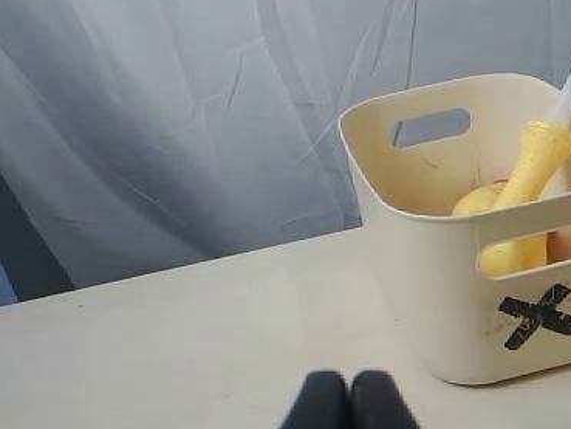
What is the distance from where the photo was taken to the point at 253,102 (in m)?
0.88

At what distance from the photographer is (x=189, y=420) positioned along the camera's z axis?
567 mm

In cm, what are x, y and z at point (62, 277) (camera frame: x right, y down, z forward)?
(-31.0, 8.9, 109.7)

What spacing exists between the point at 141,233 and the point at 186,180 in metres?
0.13

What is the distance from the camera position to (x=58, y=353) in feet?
2.25

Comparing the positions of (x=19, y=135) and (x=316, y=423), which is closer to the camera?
(x=316, y=423)

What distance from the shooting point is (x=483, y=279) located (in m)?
0.48

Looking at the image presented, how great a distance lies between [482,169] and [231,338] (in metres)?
0.28

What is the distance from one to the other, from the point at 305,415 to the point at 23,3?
2.835 ft

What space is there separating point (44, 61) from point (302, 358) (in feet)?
1.68

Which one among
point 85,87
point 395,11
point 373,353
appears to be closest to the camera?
point 373,353

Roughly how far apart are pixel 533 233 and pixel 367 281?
0.791 ft

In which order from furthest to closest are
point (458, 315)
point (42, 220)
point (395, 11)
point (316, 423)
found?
point (42, 220)
point (395, 11)
point (458, 315)
point (316, 423)

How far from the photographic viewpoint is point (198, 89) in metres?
0.89

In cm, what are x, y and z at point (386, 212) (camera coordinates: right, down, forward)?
(6.6, -0.1, 49.4)

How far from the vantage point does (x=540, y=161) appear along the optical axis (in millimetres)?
562

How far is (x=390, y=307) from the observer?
640 mm

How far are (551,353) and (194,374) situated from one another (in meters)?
0.28

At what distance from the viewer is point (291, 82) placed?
2.841 feet

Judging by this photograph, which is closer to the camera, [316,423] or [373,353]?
[316,423]

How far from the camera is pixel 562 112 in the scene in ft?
1.88

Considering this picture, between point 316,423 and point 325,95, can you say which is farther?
point 325,95

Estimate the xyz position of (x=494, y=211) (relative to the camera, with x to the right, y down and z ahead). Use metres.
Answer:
(0.125, -0.002, 0.448)
